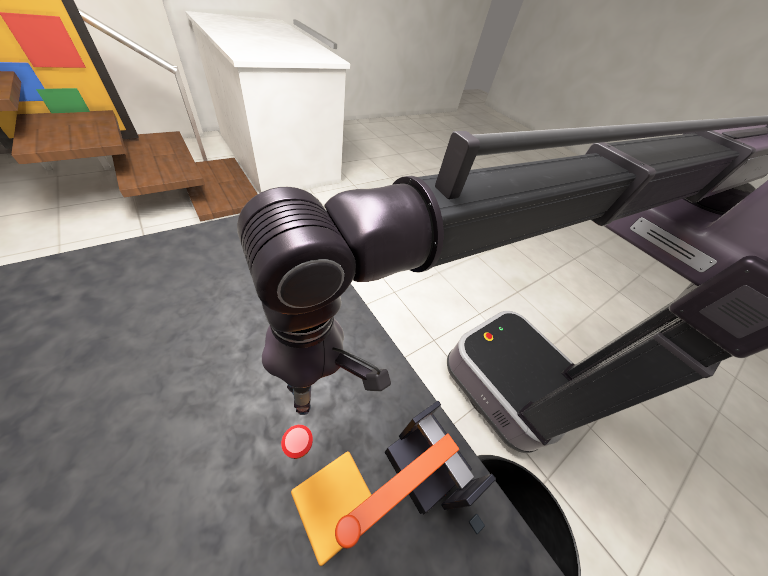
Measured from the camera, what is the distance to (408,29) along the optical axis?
3.164 metres

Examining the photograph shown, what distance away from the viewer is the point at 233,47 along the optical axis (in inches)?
67.71

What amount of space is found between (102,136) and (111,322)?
5.486 ft

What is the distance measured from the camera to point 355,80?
3.227 metres

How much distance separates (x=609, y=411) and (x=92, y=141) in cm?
269.5

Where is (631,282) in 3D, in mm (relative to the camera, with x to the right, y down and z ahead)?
(2007, -45, 2296)

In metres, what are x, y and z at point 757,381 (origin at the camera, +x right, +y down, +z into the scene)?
(2.415, 0.605, 1.831)

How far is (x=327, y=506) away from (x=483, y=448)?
1.047m

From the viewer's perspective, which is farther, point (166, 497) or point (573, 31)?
point (573, 31)

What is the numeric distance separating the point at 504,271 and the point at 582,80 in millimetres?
3442

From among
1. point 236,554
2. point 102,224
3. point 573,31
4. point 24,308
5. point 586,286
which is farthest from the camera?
point 573,31

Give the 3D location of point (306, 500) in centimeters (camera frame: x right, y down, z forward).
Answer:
(-13.7, 37.5, 50.0)

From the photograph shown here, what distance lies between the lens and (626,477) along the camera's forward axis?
132.6cm

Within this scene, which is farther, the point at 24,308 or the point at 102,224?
the point at 102,224

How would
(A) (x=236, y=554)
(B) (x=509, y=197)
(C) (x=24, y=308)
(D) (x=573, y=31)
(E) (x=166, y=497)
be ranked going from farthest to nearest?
(D) (x=573, y=31), (C) (x=24, y=308), (E) (x=166, y=497), (A) (x=236, y=554), (B) (x=509, y=197)

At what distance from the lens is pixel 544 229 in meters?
0.322

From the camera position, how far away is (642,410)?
156.5cm

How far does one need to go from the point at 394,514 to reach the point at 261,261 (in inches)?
21.92

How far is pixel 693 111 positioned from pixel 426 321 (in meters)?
3.912

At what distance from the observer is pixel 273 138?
198.0 centimetres

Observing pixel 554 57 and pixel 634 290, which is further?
pixel 554 57

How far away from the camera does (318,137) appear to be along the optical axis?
2.156 meters

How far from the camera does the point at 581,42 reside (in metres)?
3.566
